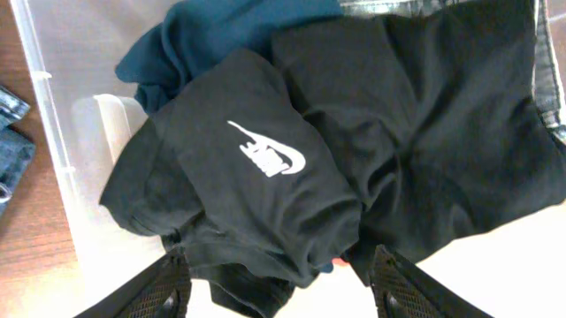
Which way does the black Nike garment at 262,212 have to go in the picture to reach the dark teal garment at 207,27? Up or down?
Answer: up
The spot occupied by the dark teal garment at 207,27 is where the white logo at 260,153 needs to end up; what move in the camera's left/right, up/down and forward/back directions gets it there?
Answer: 2 in to the left, 4 in up and 2 in forward
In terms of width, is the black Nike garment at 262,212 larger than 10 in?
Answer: no
